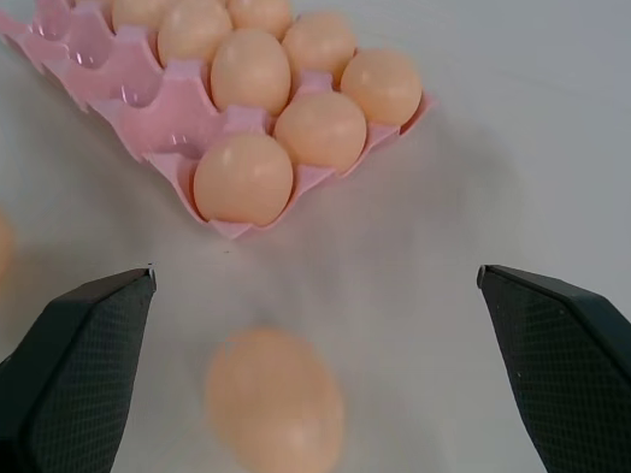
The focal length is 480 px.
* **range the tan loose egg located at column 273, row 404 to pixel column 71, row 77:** 0.194 meters
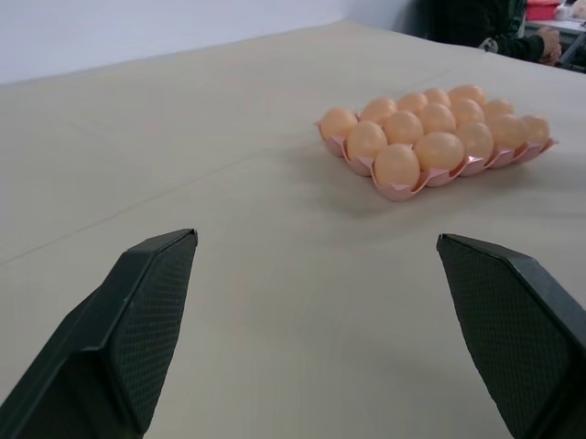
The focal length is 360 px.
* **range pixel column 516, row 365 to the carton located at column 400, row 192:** 0.242 meters
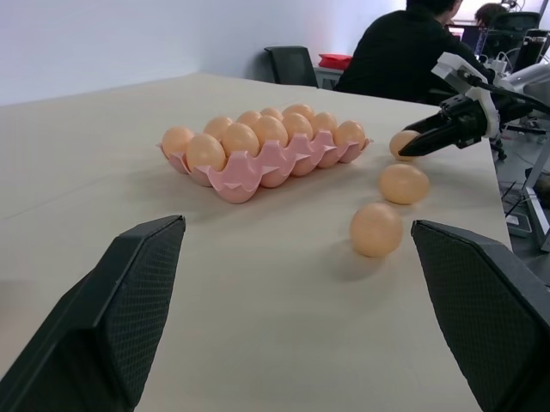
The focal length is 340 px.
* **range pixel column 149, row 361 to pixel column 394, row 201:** 0.288 meters
